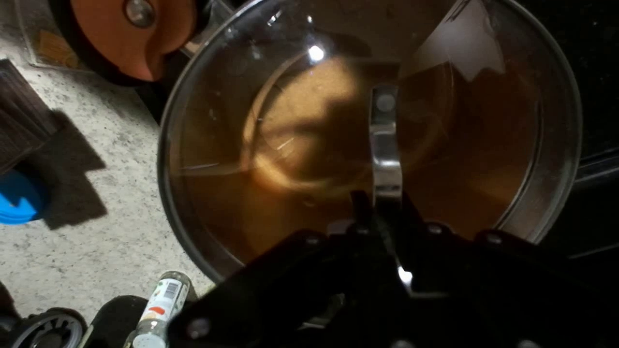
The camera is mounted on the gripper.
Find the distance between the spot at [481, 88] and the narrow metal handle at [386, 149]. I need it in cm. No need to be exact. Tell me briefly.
Close to 9 centimeters.

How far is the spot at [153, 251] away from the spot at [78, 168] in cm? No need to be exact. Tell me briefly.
Around 14 centimeters.

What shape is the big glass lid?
The big glass lid is round.

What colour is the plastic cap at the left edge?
The cap at the left edge is blue.

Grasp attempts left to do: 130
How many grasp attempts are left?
130 grasp attempts.

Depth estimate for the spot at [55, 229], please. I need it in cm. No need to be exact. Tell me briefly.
Close to 46 centimeters.

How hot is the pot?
Can't tell from the photo.

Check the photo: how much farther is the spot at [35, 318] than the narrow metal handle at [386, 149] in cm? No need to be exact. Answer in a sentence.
The gap is 36 centimeters.

